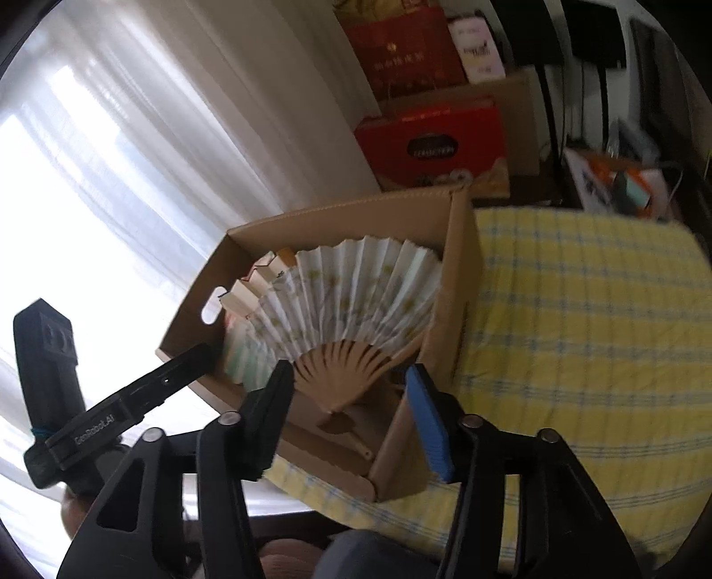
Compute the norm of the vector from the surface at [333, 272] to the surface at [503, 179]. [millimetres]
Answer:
Around 489 millimetres.
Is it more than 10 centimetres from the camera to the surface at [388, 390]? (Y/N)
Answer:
Y.
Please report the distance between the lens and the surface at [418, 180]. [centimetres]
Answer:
Around 60.3 centimetres.
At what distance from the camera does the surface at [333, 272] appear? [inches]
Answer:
Around 11.6 inches.
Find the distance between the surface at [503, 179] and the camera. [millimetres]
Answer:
Around 510 millimetres.
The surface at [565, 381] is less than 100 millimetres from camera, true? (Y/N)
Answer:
N.
